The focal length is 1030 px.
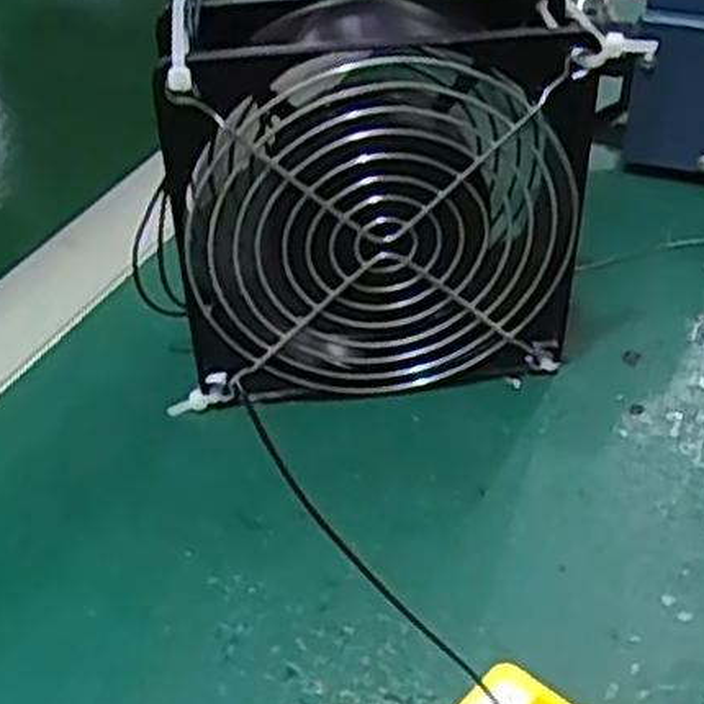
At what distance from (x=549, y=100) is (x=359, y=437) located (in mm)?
118

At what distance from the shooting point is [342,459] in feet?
1.050

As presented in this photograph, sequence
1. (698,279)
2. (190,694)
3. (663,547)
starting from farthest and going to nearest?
(698,279)
(663,547)
(190,694)

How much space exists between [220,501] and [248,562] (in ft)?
0.075

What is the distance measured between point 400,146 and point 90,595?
150 mm

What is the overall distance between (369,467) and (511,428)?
1.92 inches

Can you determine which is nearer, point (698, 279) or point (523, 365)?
point (523, 365)

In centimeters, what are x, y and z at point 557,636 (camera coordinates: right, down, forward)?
(5.4, 7.5, 27.3)

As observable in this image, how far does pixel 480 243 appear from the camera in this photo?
12.13 inches

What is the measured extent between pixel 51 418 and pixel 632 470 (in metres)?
0.185

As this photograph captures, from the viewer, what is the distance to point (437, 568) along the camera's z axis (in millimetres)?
290

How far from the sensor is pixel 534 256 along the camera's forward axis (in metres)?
0.313

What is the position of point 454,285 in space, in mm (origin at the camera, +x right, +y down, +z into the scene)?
(31, -20, 316)

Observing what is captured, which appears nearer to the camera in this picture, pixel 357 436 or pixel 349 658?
pixel 349 658

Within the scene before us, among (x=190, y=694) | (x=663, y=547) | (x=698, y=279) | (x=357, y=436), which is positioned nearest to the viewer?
(x=190, y=694)

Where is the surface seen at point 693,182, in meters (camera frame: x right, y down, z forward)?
(0.144, -0.071, 0.430)

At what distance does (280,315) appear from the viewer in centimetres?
31.5

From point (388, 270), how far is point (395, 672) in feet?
0.375

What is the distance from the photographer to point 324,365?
332mm

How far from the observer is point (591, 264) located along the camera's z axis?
39.1cm

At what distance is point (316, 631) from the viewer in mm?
278

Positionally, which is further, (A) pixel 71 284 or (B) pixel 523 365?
(A) pixel 71 284

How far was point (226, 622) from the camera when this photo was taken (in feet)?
0.918
